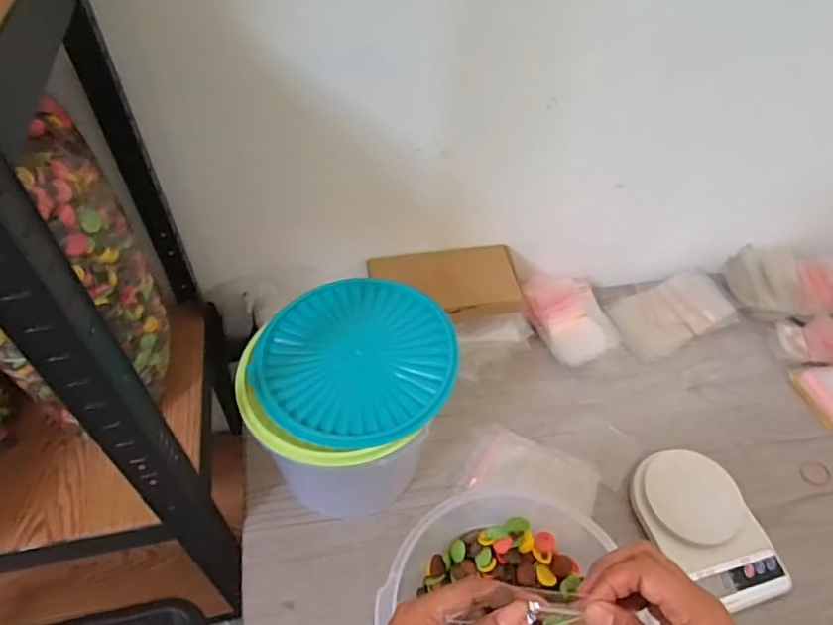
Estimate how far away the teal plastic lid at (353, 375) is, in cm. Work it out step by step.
Edge pixels: (248, 365), (459, 365)
Physical span: about 22.1 cm
Apparent span = 459 - 248 = 211 px
Focal length: about 580 px
Distance from the camera = focal length * physical span / apparent span = 580 * 22.1 / 211 = 60.7 cm
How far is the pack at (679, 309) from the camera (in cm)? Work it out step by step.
Edge pixels: (623, 341), (722, 290)
Physical span: about 17.3 cm
Apparent span = sqrt((722 - 623)^2 + (341 - 290)^2) = 111 px
Distance from the camera = focal length * physical span / apparent span = 580 * 17.3 / 111 = 90.4 cm
